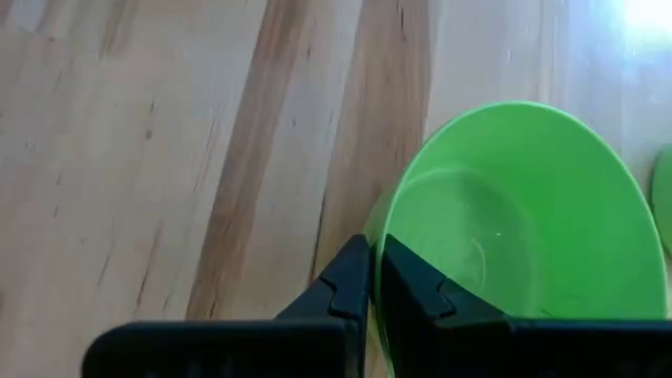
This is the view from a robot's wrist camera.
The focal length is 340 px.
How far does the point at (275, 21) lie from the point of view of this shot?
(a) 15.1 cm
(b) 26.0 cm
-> a
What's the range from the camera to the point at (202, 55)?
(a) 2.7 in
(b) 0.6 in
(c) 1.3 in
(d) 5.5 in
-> d
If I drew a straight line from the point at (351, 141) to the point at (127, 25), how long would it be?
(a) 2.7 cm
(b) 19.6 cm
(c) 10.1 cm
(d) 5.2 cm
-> c
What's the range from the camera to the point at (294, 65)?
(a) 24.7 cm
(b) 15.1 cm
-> b
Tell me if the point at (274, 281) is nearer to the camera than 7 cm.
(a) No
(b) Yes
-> a
